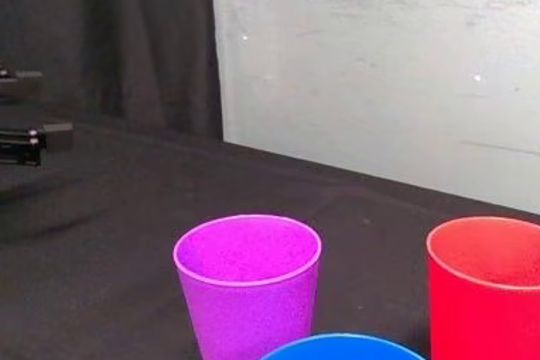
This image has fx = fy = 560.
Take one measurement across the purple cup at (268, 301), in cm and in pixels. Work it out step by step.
Actual size: about 5.5 cm
Edge pixels: (192, 324), (316, 288)
Size in pixels = sqrt((316 - 192)^2 + (324 - 288)^2) = 129 px
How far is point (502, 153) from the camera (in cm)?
75.2
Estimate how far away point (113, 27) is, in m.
0.88
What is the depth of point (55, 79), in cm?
85.2
